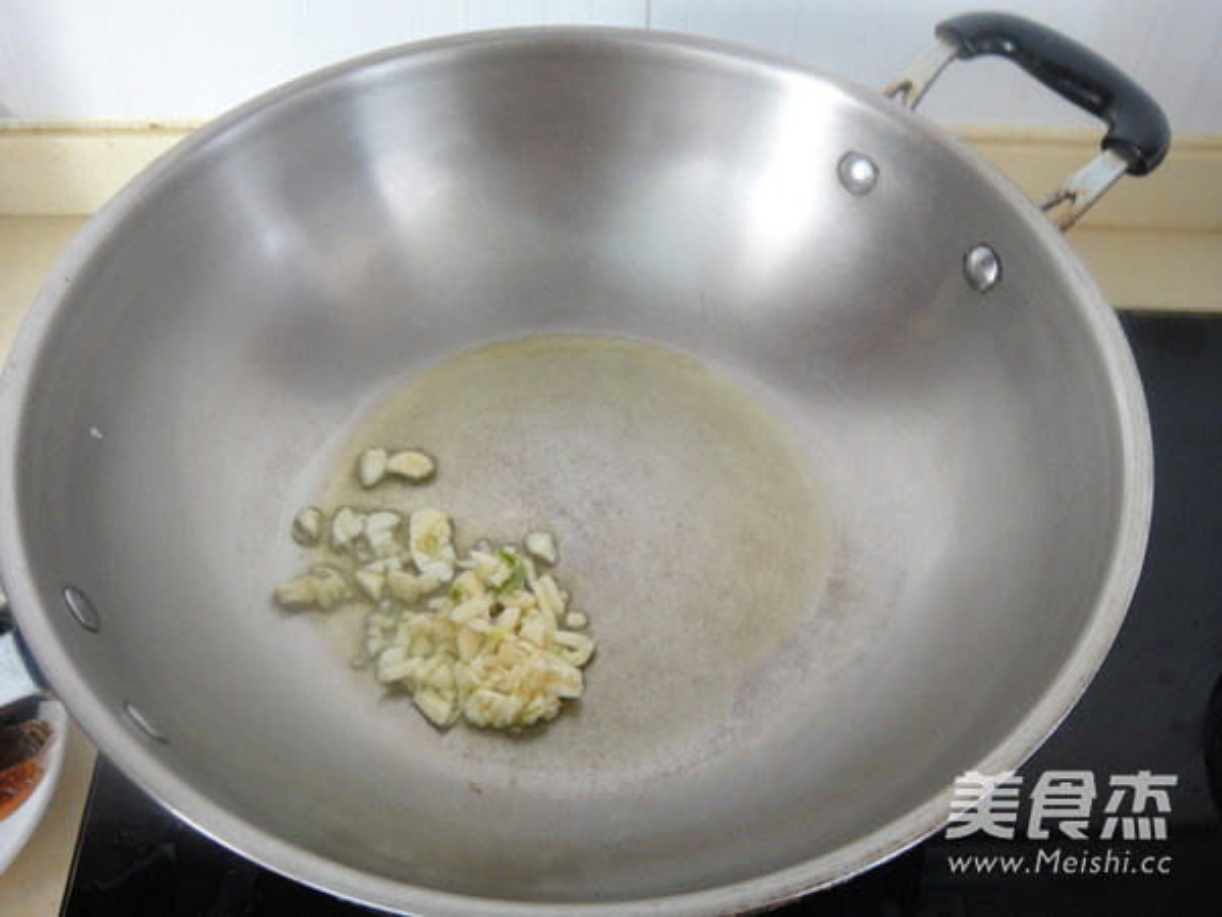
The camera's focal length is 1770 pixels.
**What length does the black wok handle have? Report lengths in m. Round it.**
About 0.09 m.

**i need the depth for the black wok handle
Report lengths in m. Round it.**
0.66 m or so.

